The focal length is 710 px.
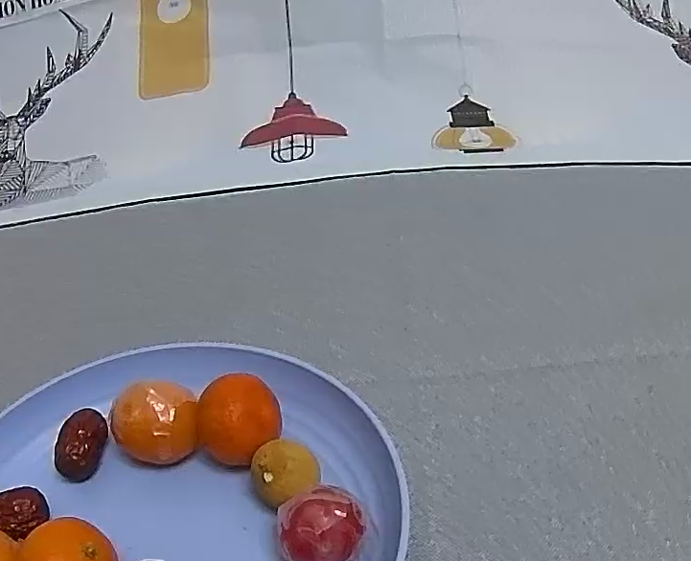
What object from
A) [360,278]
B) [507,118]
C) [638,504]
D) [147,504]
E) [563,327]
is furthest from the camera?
[507,118]

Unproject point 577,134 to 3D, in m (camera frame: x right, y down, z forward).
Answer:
(0.178, -0.119, 0.536)

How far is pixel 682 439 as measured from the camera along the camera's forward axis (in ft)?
0.915

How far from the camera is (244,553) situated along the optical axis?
252 millimetres

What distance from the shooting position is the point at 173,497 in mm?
279

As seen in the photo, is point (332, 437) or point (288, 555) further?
point (332, 437)

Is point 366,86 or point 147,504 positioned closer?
point 147,504

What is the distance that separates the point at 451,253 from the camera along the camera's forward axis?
41.5 cm

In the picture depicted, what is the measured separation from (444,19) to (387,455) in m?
0.428

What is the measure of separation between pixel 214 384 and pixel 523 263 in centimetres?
19.7

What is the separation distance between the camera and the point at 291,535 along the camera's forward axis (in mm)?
232

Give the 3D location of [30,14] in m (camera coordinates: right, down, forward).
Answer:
(-0.293, -0.256, 0.591)

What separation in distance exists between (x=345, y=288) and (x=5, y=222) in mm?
300

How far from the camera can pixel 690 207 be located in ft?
1.464

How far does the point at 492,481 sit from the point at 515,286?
13.8 centimetres

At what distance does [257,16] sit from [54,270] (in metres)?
0.275

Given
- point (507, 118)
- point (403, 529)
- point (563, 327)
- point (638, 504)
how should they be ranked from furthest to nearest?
point (507, 118)
point (563, 327)
point (638, 504)
point (403, 529)

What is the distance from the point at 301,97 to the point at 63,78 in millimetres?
218

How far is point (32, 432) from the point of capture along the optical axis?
302 mm

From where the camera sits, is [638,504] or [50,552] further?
[638,504]

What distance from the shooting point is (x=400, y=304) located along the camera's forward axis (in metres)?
0.379

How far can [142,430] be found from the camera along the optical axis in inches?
11.13

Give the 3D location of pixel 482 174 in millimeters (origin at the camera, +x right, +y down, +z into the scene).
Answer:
(94, -76, 495)
